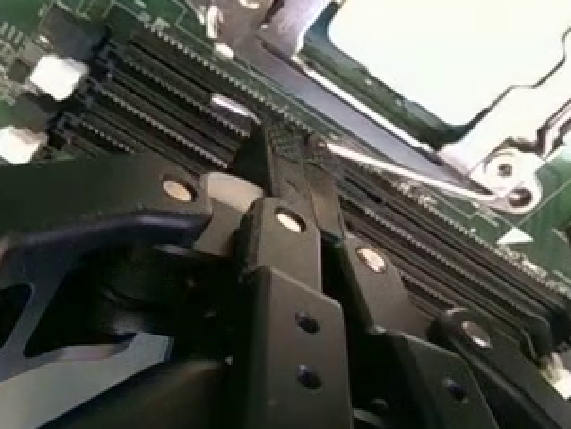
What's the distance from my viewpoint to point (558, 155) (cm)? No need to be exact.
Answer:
I'd say 18 centimetres.
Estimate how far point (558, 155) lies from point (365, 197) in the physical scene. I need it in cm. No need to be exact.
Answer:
It's about 4 centimetres.
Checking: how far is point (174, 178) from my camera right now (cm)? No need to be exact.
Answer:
About 11 centimetres from the camera.
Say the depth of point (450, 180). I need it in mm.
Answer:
About 180 millimetres from the camera.
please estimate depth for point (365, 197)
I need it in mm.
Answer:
182 millimetres or so.
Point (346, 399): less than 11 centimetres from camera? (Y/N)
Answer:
Y
